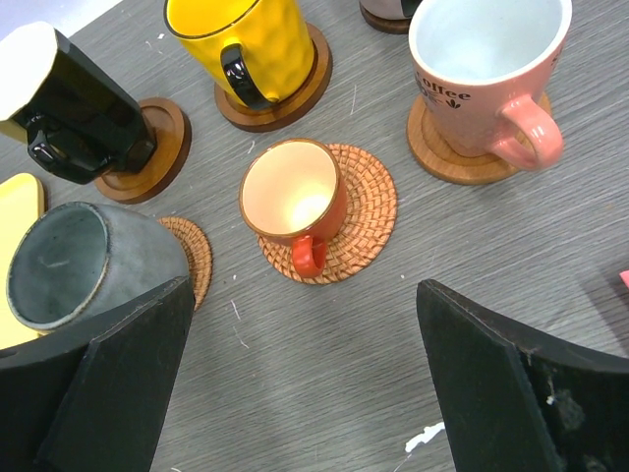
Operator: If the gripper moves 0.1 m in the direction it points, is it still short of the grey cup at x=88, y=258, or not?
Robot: no
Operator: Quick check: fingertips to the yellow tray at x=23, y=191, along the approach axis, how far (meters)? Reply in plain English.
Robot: The gripper's remaining advance to be level with the yellow tray at x=23, y=191 is 0.226 m.
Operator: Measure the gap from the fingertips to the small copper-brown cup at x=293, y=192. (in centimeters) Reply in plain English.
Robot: The distance from the fingertips to the small copper-brown cup at x=293, y=192 is 9.0 cm.
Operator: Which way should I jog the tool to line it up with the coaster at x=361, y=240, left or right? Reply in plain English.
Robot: Relative to my fingers, the coaster at x=361, y=240 is on my right.
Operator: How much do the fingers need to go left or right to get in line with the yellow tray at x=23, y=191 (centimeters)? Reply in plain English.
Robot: The left-right offset of the yellow tray at x=23, y=191 with respect to the end effector is 31.0 cm left.
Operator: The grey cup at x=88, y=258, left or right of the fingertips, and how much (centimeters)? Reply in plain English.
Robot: Seen from the wrist camera, the grey cup at x=88, y=258 is offset from the fingertips by 14.9 cm left.
